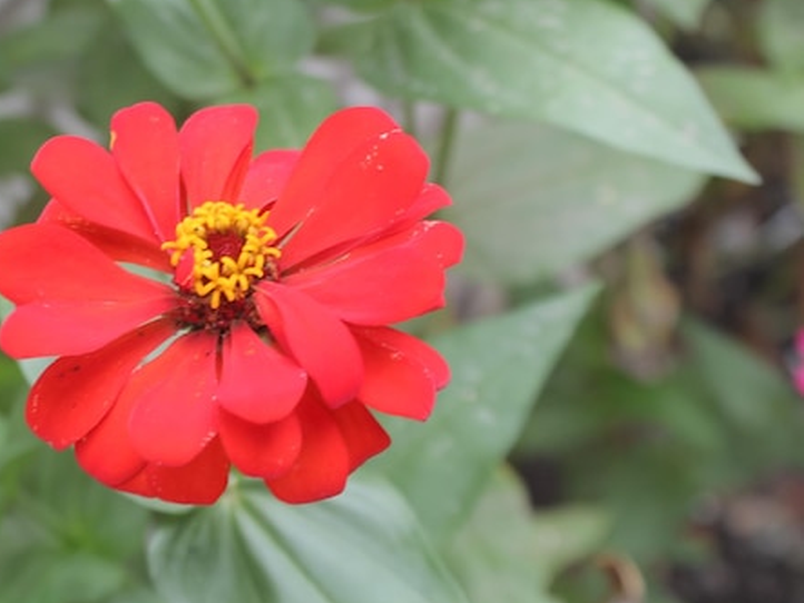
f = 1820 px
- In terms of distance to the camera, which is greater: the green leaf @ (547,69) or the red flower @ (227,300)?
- the green leaf
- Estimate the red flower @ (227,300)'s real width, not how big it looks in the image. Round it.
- roughly 6 cm
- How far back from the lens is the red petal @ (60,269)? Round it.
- roughly 25 cm
